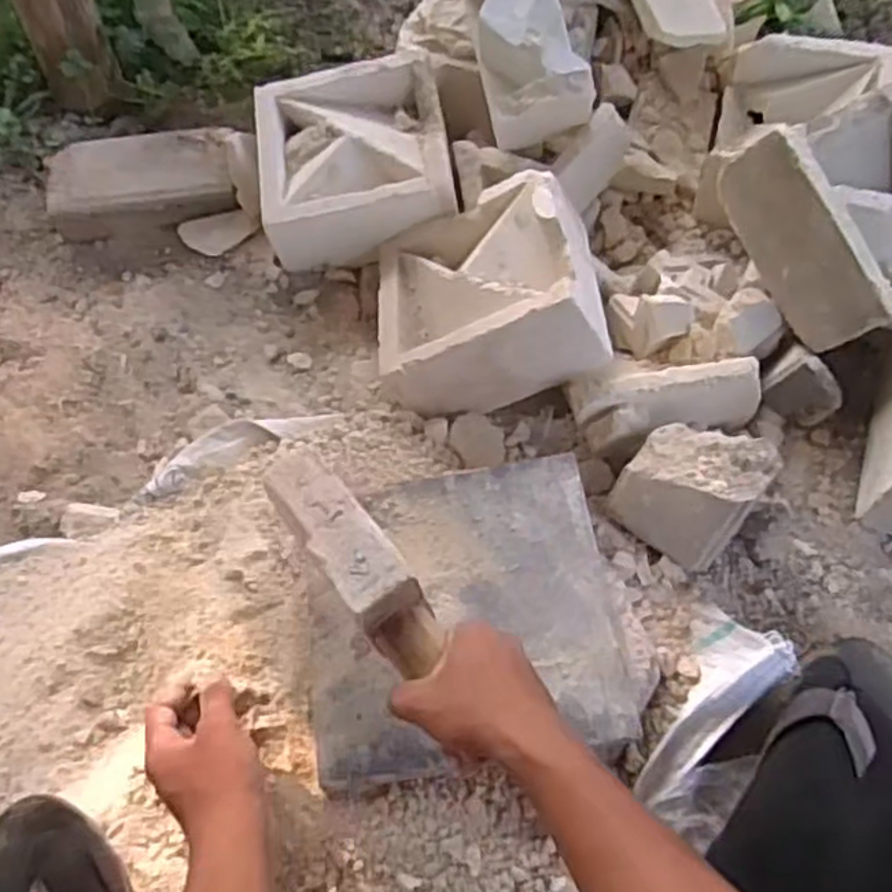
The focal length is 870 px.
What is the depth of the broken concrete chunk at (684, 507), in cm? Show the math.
Edge pixels: (767, 439), (679, 566)
True size ≈ 13.8 cm
Apparent size = √((767 - 679)² + (566 - 439)²) = 155 px
Distance = focal length × true size / apparent size = 870 × 13.8 / 155 = 77.5 cm
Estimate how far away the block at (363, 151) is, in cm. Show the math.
Edge pixels: (258, 185), (448, 144)
True size ≈ 21.6 cm
Apparent size = √((448 - 258)² + (185 - 144)²) = 194 px
Distance = focal length × true size / apparent size = 870 × 21.6 / 194 = 96.9 cm
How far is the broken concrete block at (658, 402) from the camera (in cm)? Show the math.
Edge pixels: (575, 422), (758, 364)
True size ≈ 18.2 cm
Apparent size = √((758 - 575)² + (422 - 364)²) = 192 px
Distance = focal length × true size / apparent size = 870 × 18.2 / 192 = 82.5 cm
